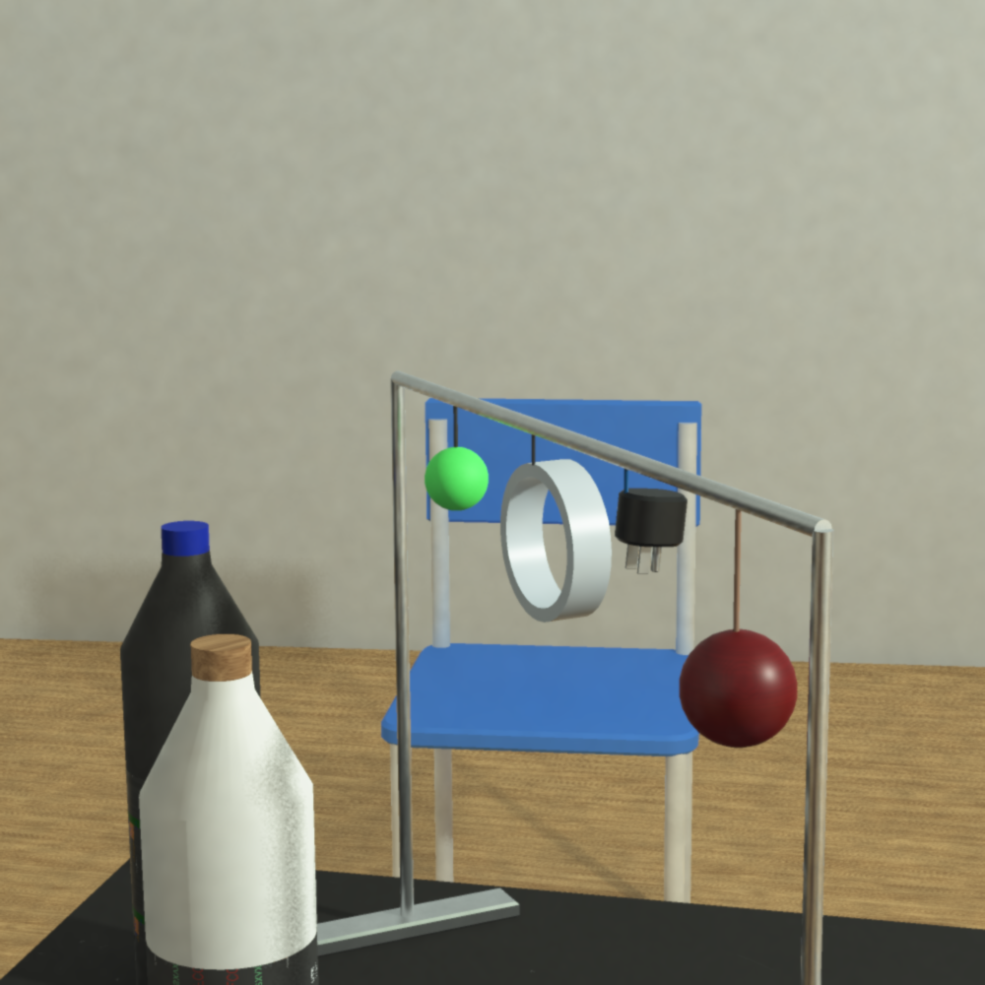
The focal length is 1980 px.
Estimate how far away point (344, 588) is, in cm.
467.3
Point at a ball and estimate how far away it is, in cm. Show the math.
Location: (456, 479)
Edge pixels: (433, 456), (478, 501)
Size in the image = √((478 - 433)² + (501 - 456)²) = 64 px
Actual size ≈ 3.9 cm
Depth = focal length · actual size / size in the image = 1980 · 3.9 / 64 = 120.7 cm
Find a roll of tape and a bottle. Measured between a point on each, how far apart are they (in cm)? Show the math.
Roll of tape: pixel (579, 537), depth ≈ 110.1 cm
Bottle: pixel (228, 837), depth ≈ 97.0 cm
Difference across the image ≈ 22.9 cm
Depth difference = 110.1 - 97.0 = 13.1 cm
Straight-line distance = √(difference across the image² + depth difference²) = √(22.9² + 13.1²) = 26.4 cm
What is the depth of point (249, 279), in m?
4.546
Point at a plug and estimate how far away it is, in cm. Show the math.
Location: (649, 525)
Edge pixels: (645, 573), (653, 489)
Size in the image = √((653 - 645)² + (573 - 489)²) = 84 px
Actual size ≈ 4.5 cm
Depth = focal length · actual size / size in the image = 1980 · 4.5 / 84 = 106.1 cm
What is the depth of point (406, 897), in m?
1.382
